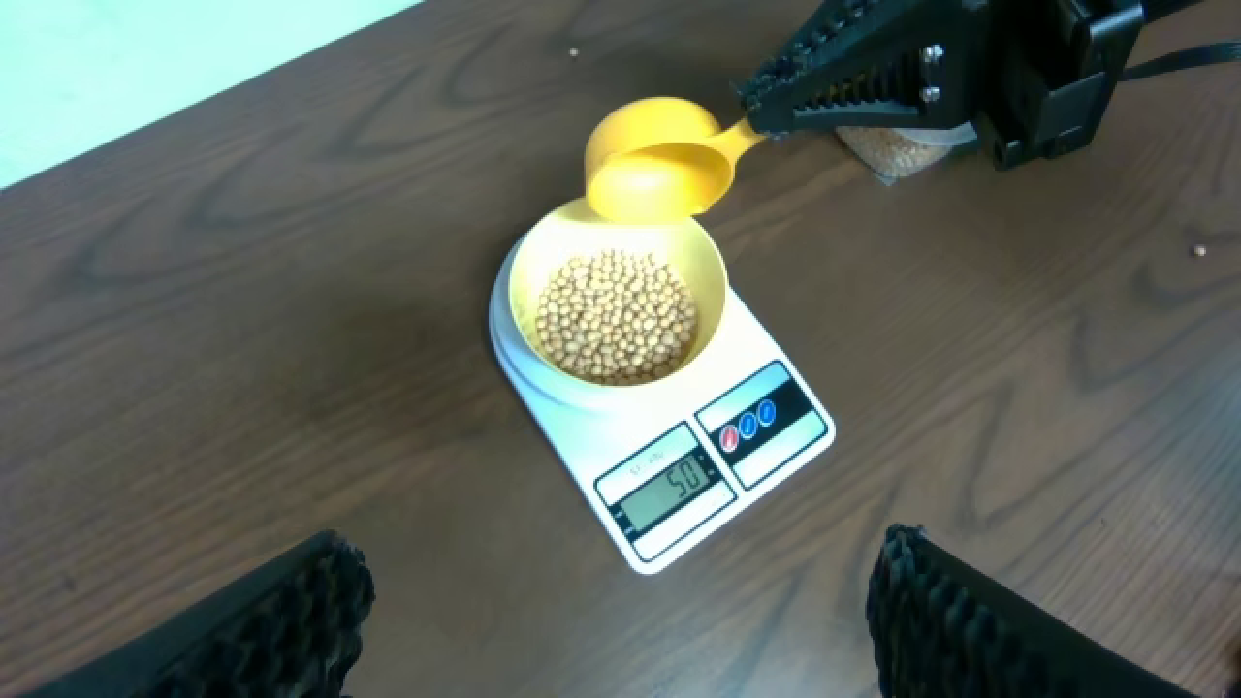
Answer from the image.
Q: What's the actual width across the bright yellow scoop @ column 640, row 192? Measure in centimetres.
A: My estimate is 6.2cm.
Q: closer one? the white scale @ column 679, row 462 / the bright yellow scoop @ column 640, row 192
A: The bright yellow scoop, I think.
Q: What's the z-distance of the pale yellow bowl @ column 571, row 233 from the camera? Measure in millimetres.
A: It's roughly 377mm from the lens.
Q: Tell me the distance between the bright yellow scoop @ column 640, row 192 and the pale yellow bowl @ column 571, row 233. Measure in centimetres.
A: Roughly 10.2cm in a straight line.
